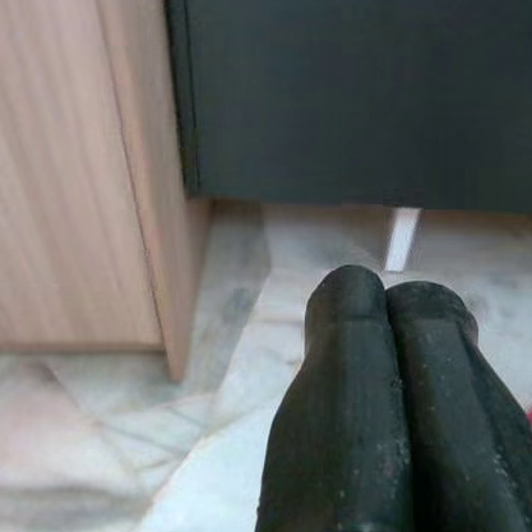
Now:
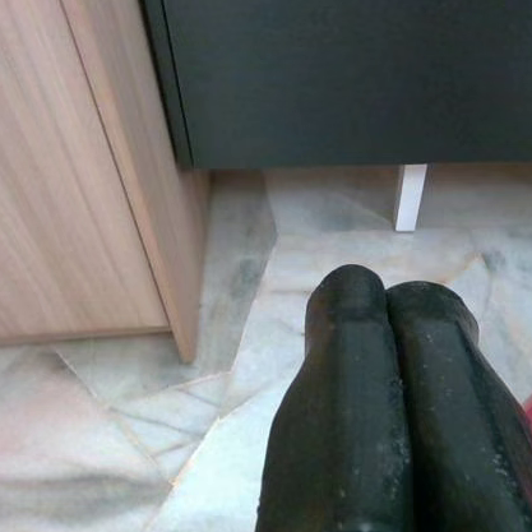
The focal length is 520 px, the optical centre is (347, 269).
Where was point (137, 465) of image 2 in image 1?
[118, 479]
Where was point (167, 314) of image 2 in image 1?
[162, 331]
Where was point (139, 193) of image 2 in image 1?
[151, 213]
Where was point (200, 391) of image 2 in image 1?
[187, 410]
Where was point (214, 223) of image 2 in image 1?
[212, 251]
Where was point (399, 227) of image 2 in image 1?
[389, 267]
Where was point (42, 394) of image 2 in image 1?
[30, 404]
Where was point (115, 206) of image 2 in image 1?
[127, 223]
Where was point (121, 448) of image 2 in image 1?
[104, 461]
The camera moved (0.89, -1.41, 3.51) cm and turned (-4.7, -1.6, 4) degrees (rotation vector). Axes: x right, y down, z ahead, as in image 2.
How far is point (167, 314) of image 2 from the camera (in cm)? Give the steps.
Match in image 1: (162, 331)
Lens distortion: small
With the camera's turn undone = (162, 331) rotated by (4.7, 1.6, -4) degrees = (183, 300)
Parallax in x = 183 - 167 = 16 px
Pixels from centre = 183 - 347 = -164 px
Depth = (focal length · move right - pixels from centre · move ahead) / parallax = (520 · 0.89 - (-164) · 3.51) / 16 = (462.8 - (-575.64)) / 16 = 1038.44 / 16 = 64.9 cm
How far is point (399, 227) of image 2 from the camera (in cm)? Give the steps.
Match in image 1: (389, 267)
Lens distortion: small
With the camera's turn undone = (389, 267) rotated by (4.7, 1.6, -4) degrees = (402, 221)
Parallax in y = 221 - 227 = -6 px, too small to triangulate
Estimated depth ≈ 94.6 cm
